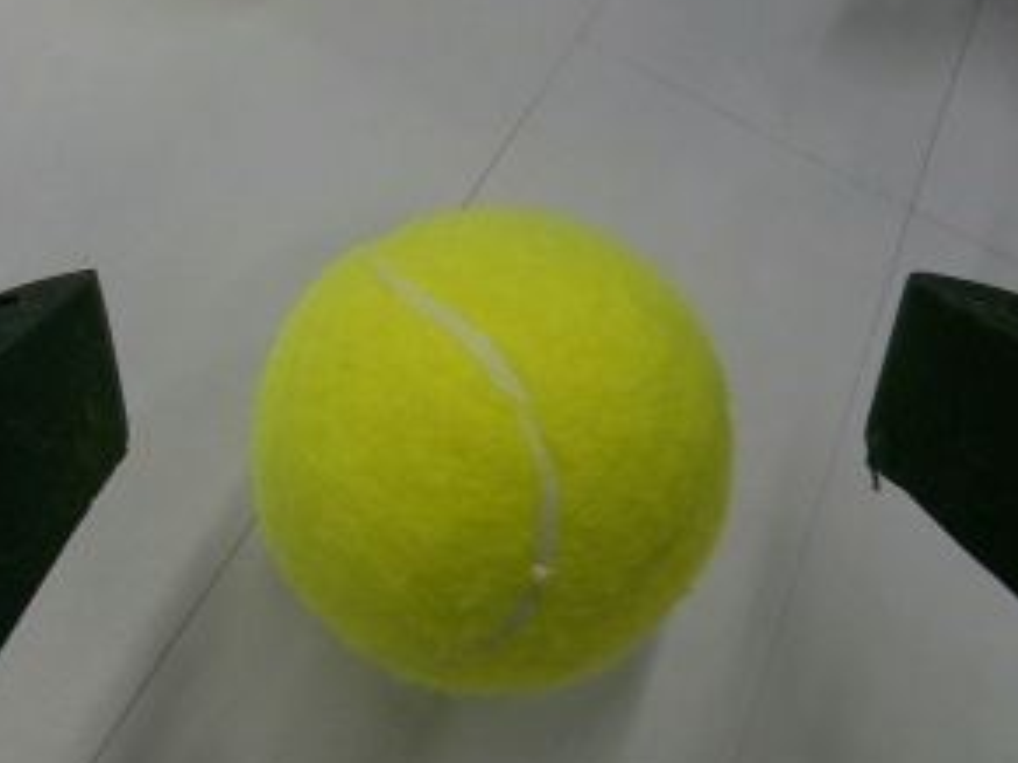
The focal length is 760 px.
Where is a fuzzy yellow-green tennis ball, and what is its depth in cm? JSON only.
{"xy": [491, 449], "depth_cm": 7.8}
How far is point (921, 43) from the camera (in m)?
0.21
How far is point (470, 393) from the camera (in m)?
0.08
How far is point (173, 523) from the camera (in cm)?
13.0
